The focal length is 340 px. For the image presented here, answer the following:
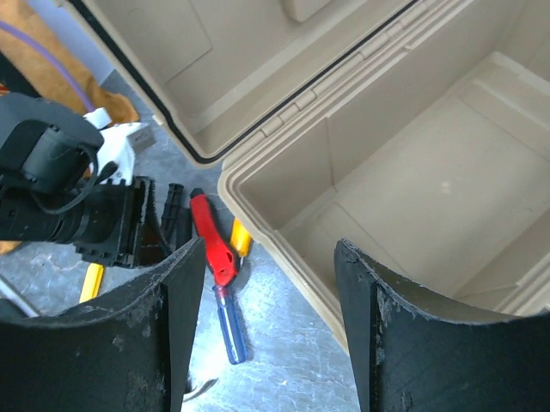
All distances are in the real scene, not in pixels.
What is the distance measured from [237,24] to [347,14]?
11.7cm

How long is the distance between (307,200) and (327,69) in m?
0.170

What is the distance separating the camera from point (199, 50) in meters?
0.250

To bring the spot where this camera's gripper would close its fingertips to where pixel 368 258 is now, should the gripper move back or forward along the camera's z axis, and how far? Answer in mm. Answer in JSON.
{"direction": "back", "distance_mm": 30}

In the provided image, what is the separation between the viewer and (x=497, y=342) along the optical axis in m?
0.046

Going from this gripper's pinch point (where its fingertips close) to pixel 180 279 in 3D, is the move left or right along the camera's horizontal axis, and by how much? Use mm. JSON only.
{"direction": "left", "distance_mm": 28}

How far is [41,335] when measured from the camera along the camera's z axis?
4.4cm

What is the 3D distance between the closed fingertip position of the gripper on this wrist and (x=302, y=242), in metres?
0.291

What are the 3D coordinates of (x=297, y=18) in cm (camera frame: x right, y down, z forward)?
(1.9, -14.9, 26.4)

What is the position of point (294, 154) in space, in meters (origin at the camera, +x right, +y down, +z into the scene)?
(0.020, -0.050, 0.321)

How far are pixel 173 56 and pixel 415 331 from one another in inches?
9.46

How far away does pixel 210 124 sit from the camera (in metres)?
0.295

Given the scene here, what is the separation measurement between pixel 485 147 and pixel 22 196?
1.657ft

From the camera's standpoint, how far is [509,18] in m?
0.411

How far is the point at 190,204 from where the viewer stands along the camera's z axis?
1.559 ft

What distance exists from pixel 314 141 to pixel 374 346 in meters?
0.255

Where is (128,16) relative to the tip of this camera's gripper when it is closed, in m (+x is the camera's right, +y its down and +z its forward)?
(-0.086, -0.134, 0.054)

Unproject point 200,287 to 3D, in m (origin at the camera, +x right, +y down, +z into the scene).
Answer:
(-0.030, 0.033, 0.139)

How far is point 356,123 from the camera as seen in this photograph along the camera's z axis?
1.161 feet

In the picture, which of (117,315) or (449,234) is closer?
(117,315)

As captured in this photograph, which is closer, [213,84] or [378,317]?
[378,317]

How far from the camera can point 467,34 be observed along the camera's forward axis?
1.217 ft

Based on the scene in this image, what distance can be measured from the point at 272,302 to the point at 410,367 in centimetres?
36.3

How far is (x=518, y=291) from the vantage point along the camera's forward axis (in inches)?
8.99

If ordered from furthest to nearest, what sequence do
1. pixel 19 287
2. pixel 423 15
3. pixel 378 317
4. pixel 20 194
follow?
1. pixel 19 287
2. pixel 423 15
3. pixel 20 194
4. pixel 378 317

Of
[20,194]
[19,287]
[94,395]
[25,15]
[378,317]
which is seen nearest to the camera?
[94,395]

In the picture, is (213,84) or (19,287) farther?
(19,287)
